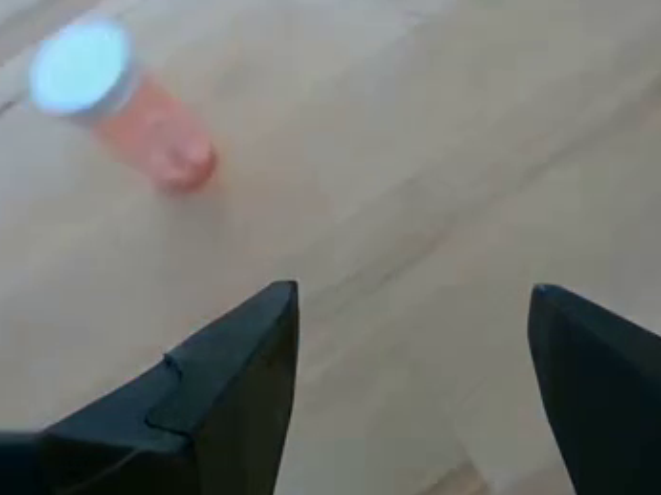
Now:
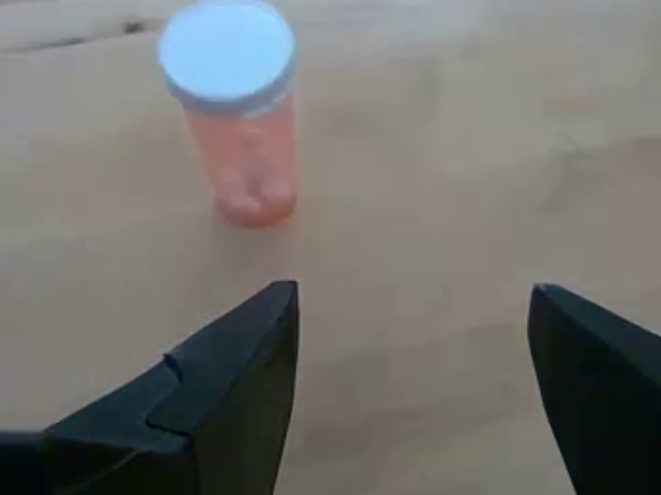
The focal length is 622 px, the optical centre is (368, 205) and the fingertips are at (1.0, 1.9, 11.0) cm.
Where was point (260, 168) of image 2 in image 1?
[174, 142]
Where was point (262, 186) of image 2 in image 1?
[184, 155]
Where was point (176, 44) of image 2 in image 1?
[46, 81]
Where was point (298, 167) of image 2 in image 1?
[212, 128]
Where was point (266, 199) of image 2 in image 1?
[192, 164]
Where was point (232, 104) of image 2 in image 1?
[90, 110]
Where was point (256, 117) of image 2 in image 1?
[120, 110]
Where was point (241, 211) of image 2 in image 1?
[176, 182]
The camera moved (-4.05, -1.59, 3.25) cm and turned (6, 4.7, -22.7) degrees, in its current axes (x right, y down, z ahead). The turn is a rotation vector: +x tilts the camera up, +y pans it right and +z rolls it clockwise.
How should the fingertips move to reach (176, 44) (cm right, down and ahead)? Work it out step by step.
Same point in image 1: (46, 81)
Lens distortion: small
Corrected for the turn = (46, 81) rotated by (-6, -4.7, 22.7) degrees = (52, 16)
Disparity in x = 52 - 176 = -124 px
Pixels from centre = 52 - 368 = -316 px
Depth = (focal length * move right - pixels from centre * move ahead) / disparity = (622 * (-4.05) - (-316) * 3.25) / (-124) = (-2519.1 - (-1027)) / (-124) = -1492.1 / (-124) = 12.0 cm
Right of the camera = (x - centre x) * depth / focal length = (176 - 368) * 12.0 / 622 = -3.7 cm
Down from the camera = (y - centre y) * depth / focal length = (44 - 205) * 12.0 / 622 = -3.1 cm
From the fingertips = (right, down, depth) - fingertips = (-3.7, -3.1, 12.0) - (1.0, 1.9, 11.0) = (-4.7, -5.0, 1.0) cm
Between the fingers? no
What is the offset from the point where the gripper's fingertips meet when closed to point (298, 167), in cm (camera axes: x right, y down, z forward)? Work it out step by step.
Same point in image 1: (212, 128)
Lens distortion: small
Corrected for the turn = (212, 128) rotated by (-6, -4.7, 22.7) degrees = (190, 126)
Disparity in x = 190 - 298 = -108 px
Pixels from centre = 190 - 368 = -178 px
Depth = (focal length * move right - pixels from centre * move ahead) / disparity = (622 * (-4.05) - (-178) * 3.25) / (-108) = (-2519.1 - (-578.5)) / (-108) = -1940.6 / (-108) = 18.0 cm
Right of the camera = (x - centre x) * depth / focal length = (298 - 368) * 18.0 / 622 = -2.0 cm
Down from the camera = (y - centre y) * depth / focal length = (167 - 205) * 18.0 / 622 = -1.1 cm
From the fingertips = (right, down, depth) - fingertips = (-2.0, -1.1, 18.0) - (1.0, 1.9, 11.0) = (-3.0, -3.0, 7.0) cm
Between the fingers? no
